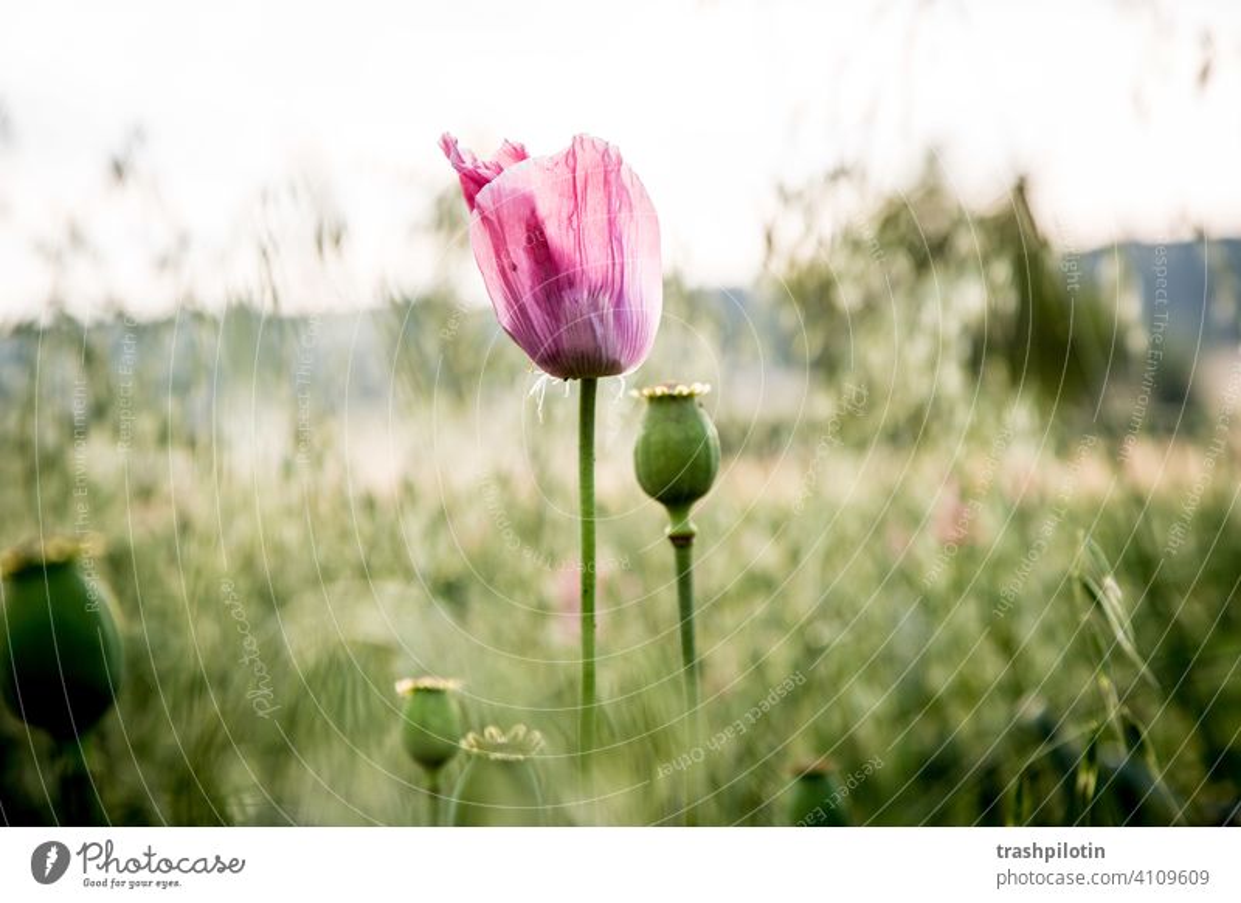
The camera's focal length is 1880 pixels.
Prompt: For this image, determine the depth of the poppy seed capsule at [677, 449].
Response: Somewhere near 59.9 cm.

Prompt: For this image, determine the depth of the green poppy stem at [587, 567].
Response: Somewhere near 60.5 cm.

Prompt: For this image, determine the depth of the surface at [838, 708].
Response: Somewhere near 76.5 cm.

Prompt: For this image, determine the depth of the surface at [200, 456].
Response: Somewhere near 78.0 cm.

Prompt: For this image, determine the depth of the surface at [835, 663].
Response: Somewhere near 77.8 cm.

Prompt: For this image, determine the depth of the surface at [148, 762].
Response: Somewhere near 74.1 cm.

